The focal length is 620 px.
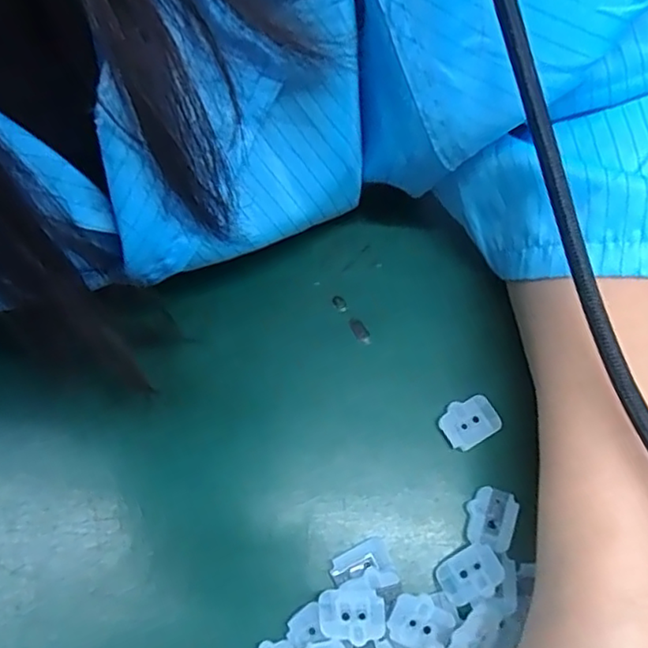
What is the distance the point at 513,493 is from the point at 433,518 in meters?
0.03

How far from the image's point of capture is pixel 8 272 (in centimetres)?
18.5

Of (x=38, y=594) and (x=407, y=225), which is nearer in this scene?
(x=38, y=594)

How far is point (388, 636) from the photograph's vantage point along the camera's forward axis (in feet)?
0.64

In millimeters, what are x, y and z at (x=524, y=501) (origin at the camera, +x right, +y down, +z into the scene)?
(72, 64, 217)

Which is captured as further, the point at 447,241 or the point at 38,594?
the point at 447,241

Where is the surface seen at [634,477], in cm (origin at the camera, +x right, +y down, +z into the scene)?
(8.5, 4.2, 16.5)

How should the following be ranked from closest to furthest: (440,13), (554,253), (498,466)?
(440,13)
(554,253)
(498,466)

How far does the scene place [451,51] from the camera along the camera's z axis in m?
0.19

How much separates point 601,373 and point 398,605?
99 mm

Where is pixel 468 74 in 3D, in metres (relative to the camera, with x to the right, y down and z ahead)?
(0.043, -0.074, 0.190)

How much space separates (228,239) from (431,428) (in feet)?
0.34

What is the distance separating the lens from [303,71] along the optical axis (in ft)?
0.64

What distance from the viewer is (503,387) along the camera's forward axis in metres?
0.23

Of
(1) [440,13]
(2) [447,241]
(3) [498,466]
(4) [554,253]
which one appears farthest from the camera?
(2) [447,241]

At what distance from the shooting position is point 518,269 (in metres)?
0.22

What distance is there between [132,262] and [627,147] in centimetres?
16.2

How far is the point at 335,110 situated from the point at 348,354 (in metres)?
0.09

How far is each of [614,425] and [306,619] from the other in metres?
0.12

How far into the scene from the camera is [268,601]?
20.9cm

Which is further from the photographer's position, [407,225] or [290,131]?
[407,225]

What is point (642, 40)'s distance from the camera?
0.20 metres

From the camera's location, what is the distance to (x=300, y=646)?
0.20 meters
